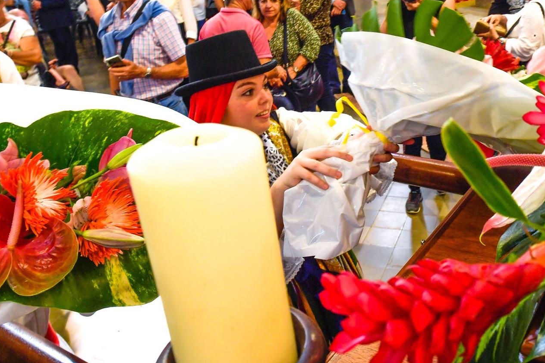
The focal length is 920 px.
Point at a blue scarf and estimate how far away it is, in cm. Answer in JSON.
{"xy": [126, 32], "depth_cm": 442.5}
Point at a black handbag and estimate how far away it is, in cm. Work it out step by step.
Location: (302, 81)
Edge pixels: (283, 17), (313, 110)
Size in pixels = √((313 - 283)² + (110 - 17)²) = 98 px
Real size ≈ 50.8 cm
Depth = focal length × real size / size in pixels = 920 × 50.8 / 98 = 476.9 cm
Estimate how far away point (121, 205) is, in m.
1.878
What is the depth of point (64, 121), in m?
1.924
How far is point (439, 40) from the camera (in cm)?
214.8
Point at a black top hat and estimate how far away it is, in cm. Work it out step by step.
Location: (221, 61)
Edge pixels: (175, 89), (274, 59)
Size in pixels = √((274 - 175)² + (89 - 59)²) = 103 px
Real size ≈ 32.5 cm
Depth = focal length × real size / size in pixels = 920 × 32.5 / 103 = 290.3 cm
